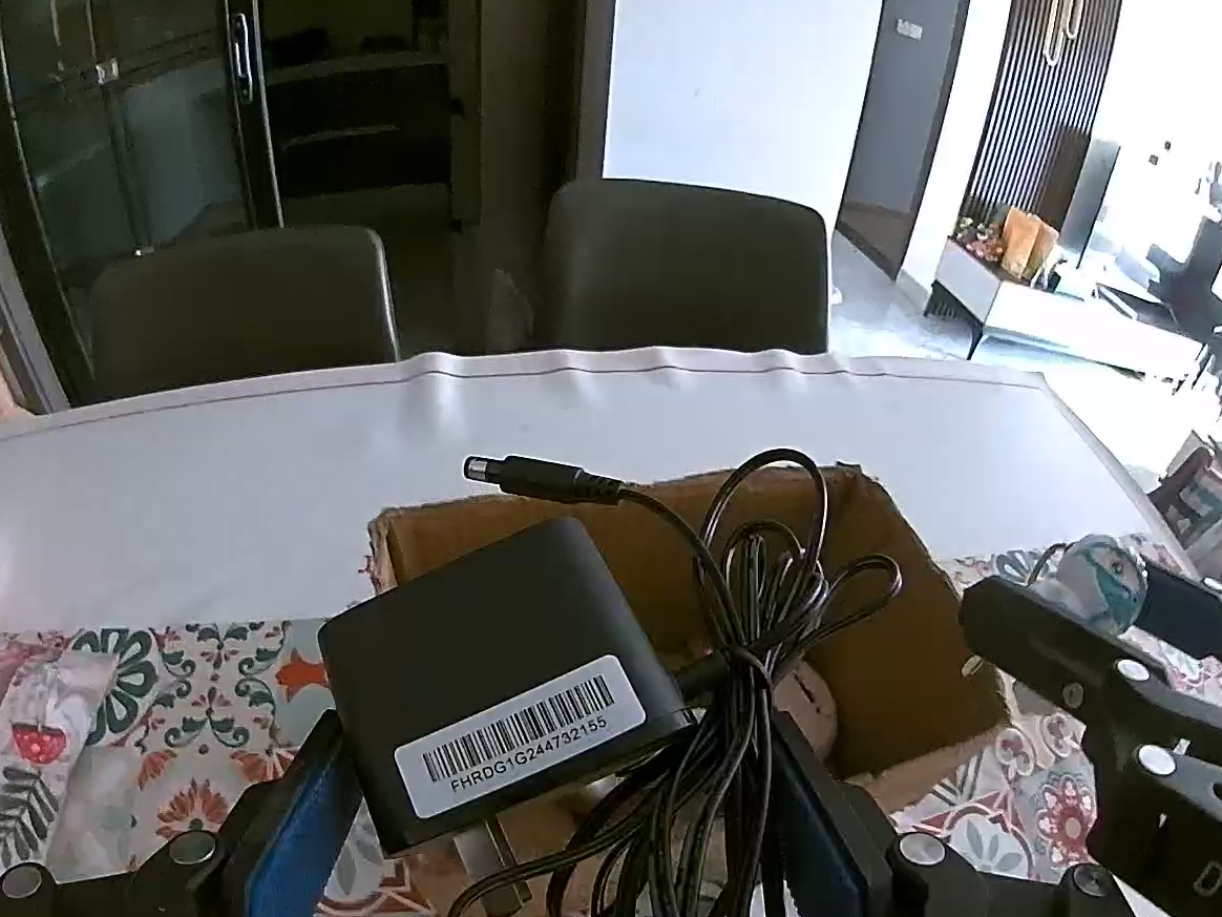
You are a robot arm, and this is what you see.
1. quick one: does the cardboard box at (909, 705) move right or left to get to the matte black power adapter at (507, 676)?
left
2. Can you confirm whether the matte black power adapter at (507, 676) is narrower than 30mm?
no
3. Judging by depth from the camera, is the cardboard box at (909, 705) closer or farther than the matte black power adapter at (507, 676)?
farther
